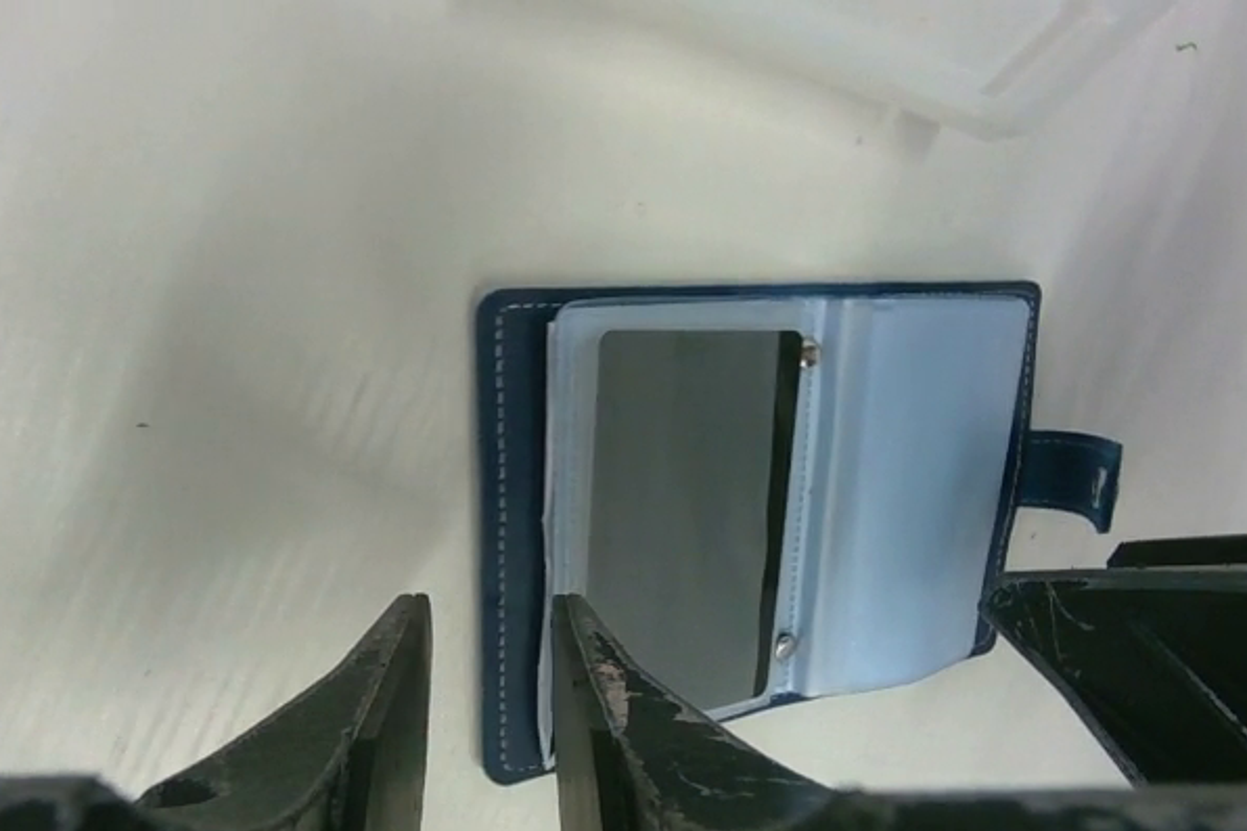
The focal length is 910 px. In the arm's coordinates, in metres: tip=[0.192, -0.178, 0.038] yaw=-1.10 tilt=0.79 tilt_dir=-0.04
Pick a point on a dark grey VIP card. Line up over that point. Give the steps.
Dark grey VIP card: at (693, 419)
Spot straight below the gripper: (419, 568)
Gap right in the image ≈ 0.058 m
Gap up in the image ≈ 0.026 m
Image right, in the arm's axes = (cos(yaw), sin(yaw)) = (cos(-1.10), sin(-1.10)) = (0.454, -0.891)
Image up, in the arm's axes = (-sin(yaw), cos(yaw)) = (0.891, 0.454)
Move = gap right · image right + gap up · image up = 0.058 · (0.454, -0.891) + 0.026 · (0.891, 0.454) = (0.049, -0.040) m
New position = tip + move = (0.192, -0.178) + (0.049, -0.040) = (0.241, -0.218) m
Distance to move = √(0.049² + (-0.040)²) = 0.063 m
Lined up to begin with (within 0.02 m)? 0.063 ≥ 0.02, so no
